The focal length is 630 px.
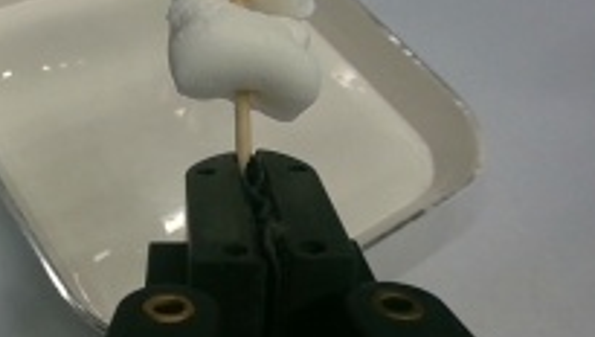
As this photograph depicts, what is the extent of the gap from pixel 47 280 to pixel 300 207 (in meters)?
0.102

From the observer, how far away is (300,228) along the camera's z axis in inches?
3.29

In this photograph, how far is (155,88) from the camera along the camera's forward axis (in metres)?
0.212

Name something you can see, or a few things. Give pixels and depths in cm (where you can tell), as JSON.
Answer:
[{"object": "thin wooden skewer", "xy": [242, 129]}, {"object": "shallow white tray", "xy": [65, 111], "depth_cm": 19.4}, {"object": "white marshmallow", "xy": [239, 24], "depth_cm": 8.9}]

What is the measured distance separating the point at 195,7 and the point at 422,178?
0.148 m

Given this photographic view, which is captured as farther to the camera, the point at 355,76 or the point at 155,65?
the point at 355,76

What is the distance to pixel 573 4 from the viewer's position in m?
0.329

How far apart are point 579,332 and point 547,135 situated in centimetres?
8.3

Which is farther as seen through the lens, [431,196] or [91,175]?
[431,196]

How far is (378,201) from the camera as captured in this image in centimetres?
21.4

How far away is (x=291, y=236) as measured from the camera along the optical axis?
8.1 cm

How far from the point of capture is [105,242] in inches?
6.78

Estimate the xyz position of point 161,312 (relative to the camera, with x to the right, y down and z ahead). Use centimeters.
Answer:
(-1.6, 1.7, 7.1)

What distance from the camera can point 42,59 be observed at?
20.4 centimetres

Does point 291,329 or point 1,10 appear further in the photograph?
point 1,10

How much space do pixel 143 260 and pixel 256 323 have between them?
10.2 cm

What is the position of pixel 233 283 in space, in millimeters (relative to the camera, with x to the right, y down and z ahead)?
(-8, 14, 77)

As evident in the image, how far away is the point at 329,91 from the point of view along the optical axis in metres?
0.237
